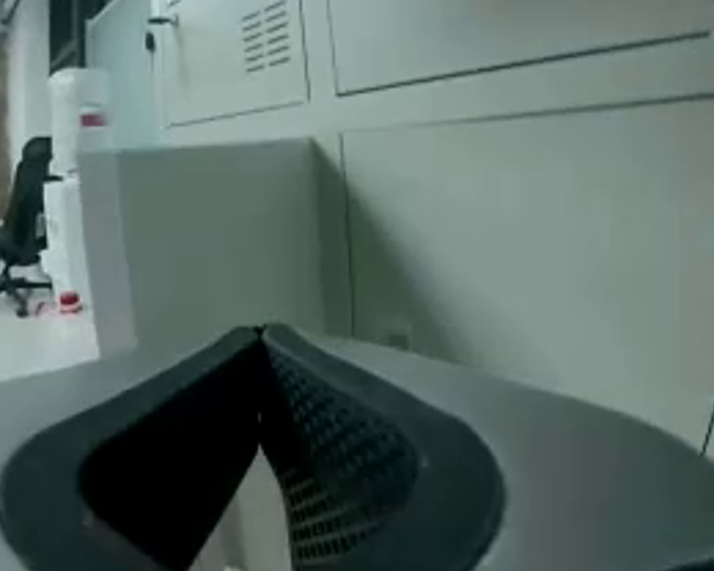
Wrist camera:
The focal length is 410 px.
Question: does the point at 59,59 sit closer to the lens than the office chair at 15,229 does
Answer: No.

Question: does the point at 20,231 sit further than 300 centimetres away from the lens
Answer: No.

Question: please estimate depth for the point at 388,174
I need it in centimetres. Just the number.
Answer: 30.4

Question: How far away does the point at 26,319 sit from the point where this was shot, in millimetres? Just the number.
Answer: 2161

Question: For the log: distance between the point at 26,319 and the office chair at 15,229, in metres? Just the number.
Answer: 0.576

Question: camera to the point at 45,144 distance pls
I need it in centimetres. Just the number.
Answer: 188.5

